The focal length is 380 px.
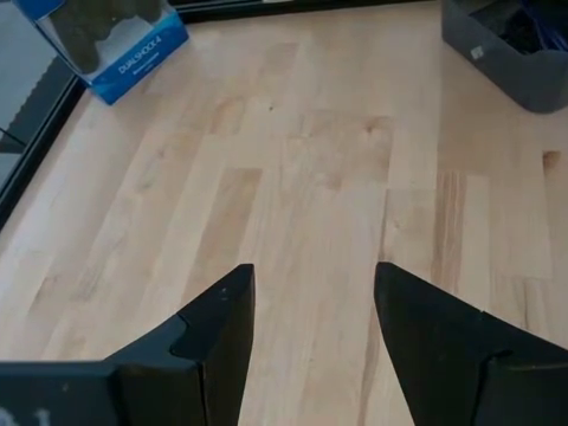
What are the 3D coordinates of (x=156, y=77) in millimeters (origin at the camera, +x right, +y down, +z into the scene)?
(-194, -206, 581)

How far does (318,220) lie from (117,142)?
12.56 inches

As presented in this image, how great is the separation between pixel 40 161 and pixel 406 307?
0.610m

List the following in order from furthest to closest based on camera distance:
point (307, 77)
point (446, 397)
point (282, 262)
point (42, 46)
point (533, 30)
point (42, 46) > point (307, 77) > point (533, 30) > point (282, 262) > point (446, 397)

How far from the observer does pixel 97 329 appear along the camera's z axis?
392mm

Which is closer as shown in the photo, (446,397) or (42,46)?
(446,397)

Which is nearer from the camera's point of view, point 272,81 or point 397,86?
point 397,86

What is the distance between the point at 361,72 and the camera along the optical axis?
48.1cm

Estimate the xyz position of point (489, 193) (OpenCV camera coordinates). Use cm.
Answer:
(19.3, -1.8, 36.2)

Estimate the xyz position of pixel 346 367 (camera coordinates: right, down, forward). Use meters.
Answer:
(0.051, 0.128, 0.317)

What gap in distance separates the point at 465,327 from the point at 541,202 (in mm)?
344

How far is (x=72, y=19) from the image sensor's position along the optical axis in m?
0.491

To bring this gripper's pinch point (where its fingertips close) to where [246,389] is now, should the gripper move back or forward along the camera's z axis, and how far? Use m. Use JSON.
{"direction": "forward", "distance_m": 0.217}

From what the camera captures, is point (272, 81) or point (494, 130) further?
point (272, 81)

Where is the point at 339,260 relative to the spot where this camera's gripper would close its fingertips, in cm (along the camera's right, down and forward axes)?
(4.4, 2.5, 25.6)

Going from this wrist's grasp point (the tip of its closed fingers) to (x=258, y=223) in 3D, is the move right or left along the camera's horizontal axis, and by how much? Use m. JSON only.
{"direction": "left", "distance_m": 0.036}

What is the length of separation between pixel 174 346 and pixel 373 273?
309 mm

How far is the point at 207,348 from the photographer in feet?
0.200

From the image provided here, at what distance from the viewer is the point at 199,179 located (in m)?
0.460

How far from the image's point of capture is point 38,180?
0.532 metres

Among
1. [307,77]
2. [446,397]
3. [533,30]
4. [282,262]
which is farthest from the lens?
[307,77]

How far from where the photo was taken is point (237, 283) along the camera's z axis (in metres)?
0.089

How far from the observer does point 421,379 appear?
78 millimetres

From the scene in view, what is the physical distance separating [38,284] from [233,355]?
1.508ft

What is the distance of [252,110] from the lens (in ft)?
1.624

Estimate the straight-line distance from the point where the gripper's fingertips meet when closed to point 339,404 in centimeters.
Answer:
23.9

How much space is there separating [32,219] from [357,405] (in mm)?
460
